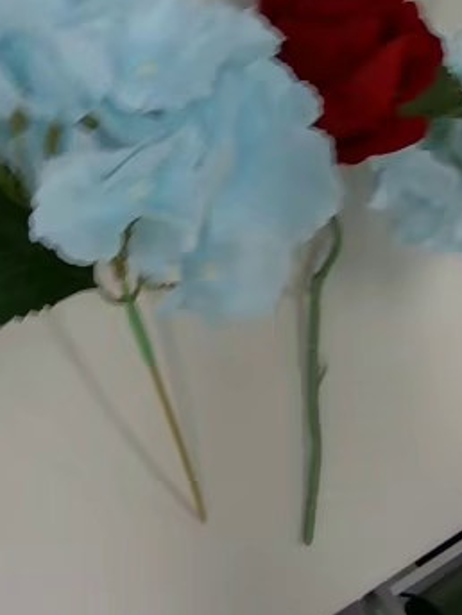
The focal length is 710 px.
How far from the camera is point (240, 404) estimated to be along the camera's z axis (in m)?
0.375

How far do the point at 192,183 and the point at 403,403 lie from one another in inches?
10.84

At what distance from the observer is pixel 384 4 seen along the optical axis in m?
0.271

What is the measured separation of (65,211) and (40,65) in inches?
1.76

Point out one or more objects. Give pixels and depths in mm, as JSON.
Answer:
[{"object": "red flower", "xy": [353, 56], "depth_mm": 255}]

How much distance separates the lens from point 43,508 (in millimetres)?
354

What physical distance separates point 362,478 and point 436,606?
0.363 meters

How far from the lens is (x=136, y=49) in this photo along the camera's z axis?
19.6 cm

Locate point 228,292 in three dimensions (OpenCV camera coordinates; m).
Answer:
(0.000, -0.005, 0.209)

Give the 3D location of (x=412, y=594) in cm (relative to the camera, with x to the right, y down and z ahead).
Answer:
(19.0, 29.9, 73.8)

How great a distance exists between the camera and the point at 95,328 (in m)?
0.330

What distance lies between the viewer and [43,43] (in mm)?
191

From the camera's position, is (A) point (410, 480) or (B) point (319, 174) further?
(A) point (410, 480)

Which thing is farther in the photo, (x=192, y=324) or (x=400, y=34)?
(x=192, y=324)

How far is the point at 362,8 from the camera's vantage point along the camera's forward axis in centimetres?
26.4

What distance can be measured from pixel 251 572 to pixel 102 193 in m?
0.304

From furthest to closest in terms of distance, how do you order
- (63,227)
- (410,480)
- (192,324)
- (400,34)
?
(410,480) → (192,324) → (400,34) → (63,227)

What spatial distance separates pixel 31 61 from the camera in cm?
19.5
